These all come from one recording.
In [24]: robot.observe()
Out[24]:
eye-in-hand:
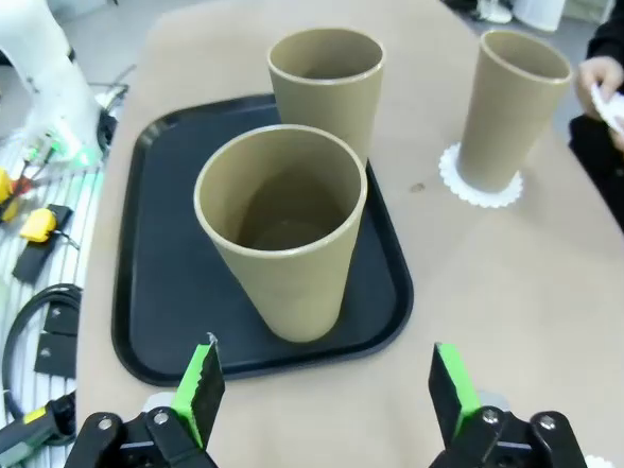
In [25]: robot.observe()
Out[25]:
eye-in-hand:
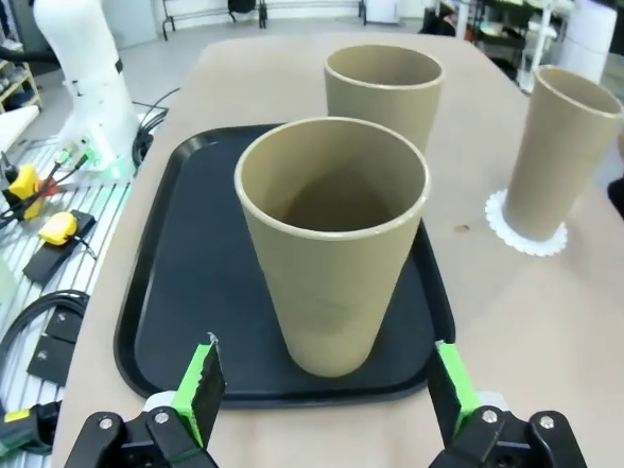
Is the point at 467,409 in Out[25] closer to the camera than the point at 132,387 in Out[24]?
yes

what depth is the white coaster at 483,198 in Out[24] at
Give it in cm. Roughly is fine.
38

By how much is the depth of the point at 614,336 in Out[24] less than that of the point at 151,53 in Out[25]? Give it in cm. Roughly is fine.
281

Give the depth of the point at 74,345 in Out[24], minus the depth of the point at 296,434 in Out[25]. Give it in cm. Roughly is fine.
20

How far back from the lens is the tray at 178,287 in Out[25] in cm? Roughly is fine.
32

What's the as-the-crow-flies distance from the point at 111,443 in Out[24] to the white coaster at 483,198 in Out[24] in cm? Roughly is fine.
39

